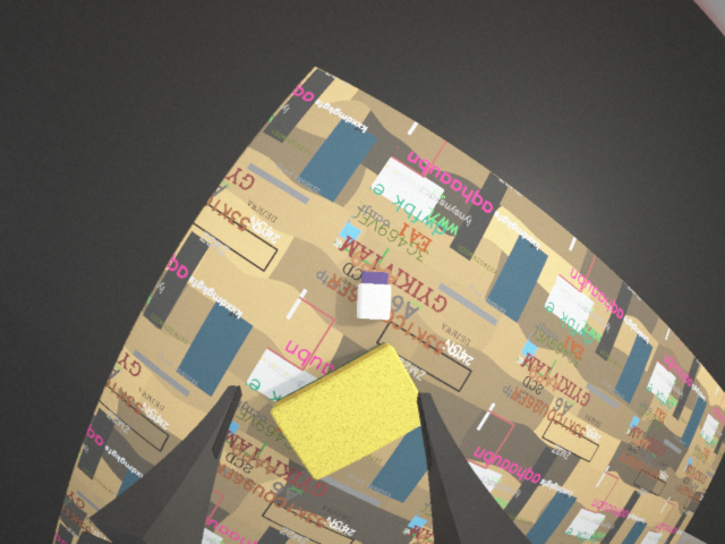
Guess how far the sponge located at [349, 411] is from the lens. 253 millimeters.
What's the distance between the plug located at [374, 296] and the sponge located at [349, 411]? 93 millimeters.
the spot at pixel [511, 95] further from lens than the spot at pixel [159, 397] Yes.
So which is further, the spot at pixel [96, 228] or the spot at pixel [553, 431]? The spot at pixel [96, 228].
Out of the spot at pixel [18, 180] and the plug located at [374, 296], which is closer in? The plug located at [374, 296].
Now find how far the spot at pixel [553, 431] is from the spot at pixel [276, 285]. 302 millimeters.
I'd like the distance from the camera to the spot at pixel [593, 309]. 313 millimeters.
